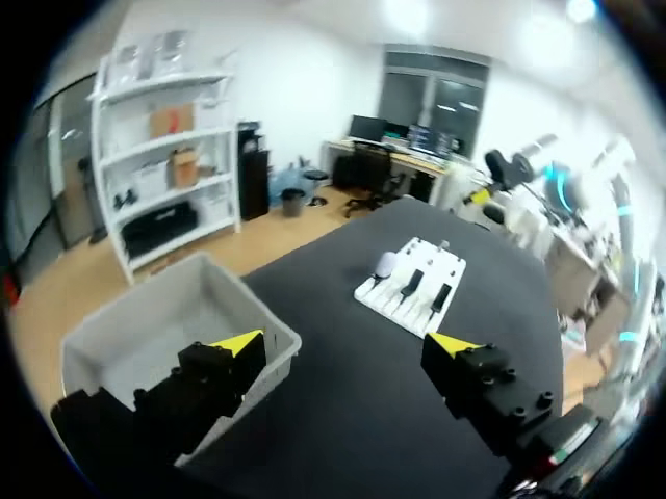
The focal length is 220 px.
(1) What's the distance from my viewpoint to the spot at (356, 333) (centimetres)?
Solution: 31.4 centimetres.
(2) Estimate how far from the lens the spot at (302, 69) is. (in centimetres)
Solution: 183.4 centimetres.
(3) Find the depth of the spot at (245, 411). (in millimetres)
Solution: 188 millimetres.
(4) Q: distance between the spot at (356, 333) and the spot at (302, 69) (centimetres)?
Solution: 277.8 centimetres.
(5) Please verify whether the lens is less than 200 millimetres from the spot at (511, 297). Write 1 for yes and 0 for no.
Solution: 0
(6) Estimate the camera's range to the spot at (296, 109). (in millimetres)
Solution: 2123 millimetres.
